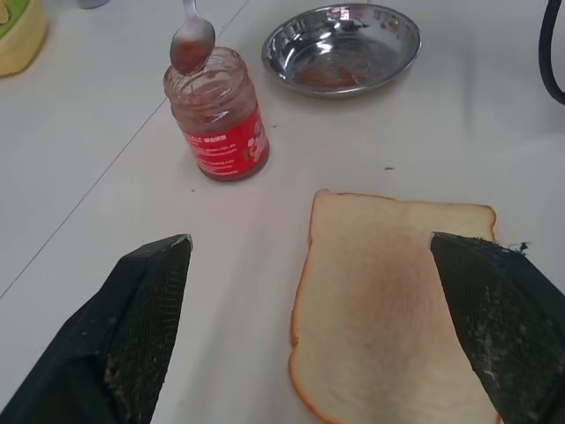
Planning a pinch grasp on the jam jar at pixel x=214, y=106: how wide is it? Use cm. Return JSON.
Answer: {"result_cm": 5.2}
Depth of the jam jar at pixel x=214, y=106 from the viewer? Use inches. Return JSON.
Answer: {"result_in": 8.2}
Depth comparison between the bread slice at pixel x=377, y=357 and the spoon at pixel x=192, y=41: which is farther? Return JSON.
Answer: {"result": "spoon"}
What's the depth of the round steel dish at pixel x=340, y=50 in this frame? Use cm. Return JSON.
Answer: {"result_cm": 33.3}
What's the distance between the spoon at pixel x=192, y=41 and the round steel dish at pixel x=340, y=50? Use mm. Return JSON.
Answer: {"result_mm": 178}
